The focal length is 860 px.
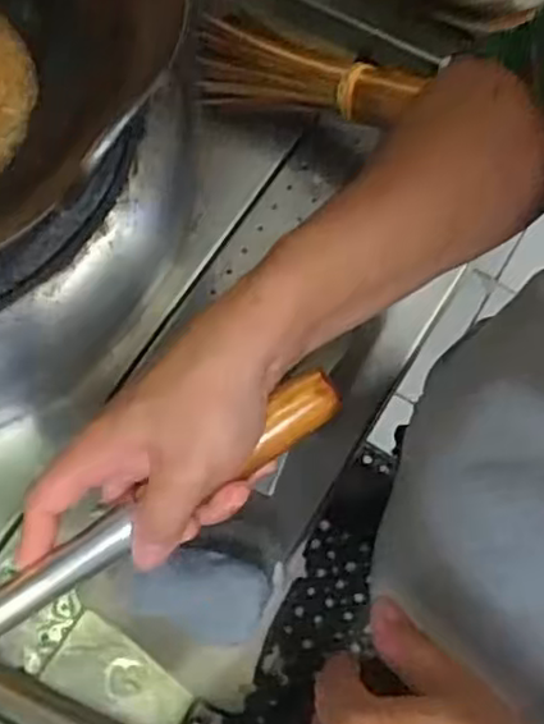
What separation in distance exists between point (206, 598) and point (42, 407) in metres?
0.248

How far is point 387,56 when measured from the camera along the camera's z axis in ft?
2.615

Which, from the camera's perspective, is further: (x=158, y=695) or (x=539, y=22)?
(x=158, y=695)

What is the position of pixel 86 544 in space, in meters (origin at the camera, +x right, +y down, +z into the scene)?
(-0.090, 0.089, 0.413)

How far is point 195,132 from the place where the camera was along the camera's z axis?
774mm

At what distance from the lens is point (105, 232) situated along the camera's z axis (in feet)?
2.164

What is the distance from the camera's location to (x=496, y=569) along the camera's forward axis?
0.403 m

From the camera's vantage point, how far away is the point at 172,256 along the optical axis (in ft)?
2.392

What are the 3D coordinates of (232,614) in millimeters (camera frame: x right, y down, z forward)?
(-25, 158, 540)

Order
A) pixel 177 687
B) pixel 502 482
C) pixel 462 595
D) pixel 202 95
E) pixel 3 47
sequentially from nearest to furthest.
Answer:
pixel 502 482, pixel 462 595, pixel 177 687, pixel 3 47, pixel 202 95

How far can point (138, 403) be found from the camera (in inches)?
14.78

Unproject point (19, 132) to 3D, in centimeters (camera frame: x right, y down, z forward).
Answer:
(-19.7, -18.0, 65.4)

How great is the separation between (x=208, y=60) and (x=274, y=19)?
90 millimetres

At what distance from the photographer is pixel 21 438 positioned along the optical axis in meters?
0.700

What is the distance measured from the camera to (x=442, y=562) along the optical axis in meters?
0.452

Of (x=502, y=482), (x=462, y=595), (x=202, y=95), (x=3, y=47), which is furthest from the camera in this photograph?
(x=202, y=95)

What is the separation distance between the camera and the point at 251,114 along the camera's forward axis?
774 millimetres

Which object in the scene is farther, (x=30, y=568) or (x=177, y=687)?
(x=177, y=687)

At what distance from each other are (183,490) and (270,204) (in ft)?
1.436

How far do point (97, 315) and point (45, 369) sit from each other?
60 mm

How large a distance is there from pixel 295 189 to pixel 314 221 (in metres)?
0.362

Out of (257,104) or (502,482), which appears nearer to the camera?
(502,482)

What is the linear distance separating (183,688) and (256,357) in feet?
0.975
